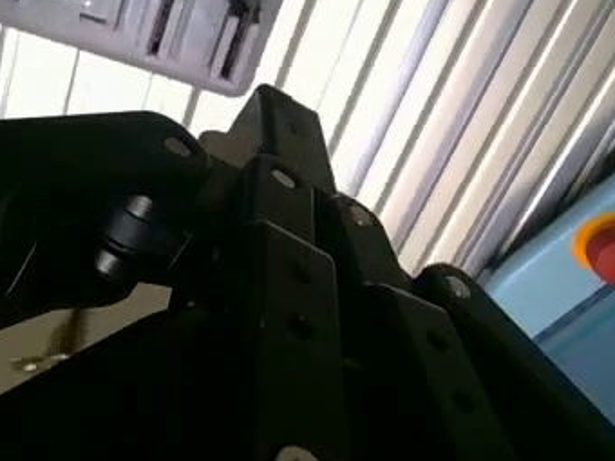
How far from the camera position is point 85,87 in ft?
1.18

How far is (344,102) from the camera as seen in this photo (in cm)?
37.6

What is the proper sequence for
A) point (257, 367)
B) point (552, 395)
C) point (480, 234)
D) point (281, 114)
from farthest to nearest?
point (480, 234) > point (281, 114) > point (552, 395) > point (257, 367)

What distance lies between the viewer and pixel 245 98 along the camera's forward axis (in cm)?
37.0

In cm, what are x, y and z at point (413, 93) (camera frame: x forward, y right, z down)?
(37.5, 5.5, -7.2)

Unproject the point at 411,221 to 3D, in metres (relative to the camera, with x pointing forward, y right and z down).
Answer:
(0.421, 0.059, -0.006)

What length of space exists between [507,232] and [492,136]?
6.5 cm

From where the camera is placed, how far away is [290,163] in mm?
132

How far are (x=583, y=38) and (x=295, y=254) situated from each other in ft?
1.05

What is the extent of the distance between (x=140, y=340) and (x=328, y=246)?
4.5 centimetres

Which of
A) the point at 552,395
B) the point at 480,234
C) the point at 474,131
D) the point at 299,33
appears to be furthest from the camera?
the point at 480,234

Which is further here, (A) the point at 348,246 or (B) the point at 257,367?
(A) the point at 348,246

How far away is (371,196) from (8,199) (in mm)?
335

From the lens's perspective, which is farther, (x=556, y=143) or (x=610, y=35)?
(x=556, y=143)

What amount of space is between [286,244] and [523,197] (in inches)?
13.50

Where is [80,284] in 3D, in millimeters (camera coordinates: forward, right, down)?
(102, -33, 8)

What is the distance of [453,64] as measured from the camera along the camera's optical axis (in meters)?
0.37

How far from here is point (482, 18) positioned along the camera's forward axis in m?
0.35

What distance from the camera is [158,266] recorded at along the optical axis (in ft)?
0.36

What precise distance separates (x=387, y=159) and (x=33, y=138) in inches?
12.40

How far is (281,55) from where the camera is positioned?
358 mm

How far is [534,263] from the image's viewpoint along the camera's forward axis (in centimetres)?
40.3

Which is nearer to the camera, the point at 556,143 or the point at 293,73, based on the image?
the point at 293,73
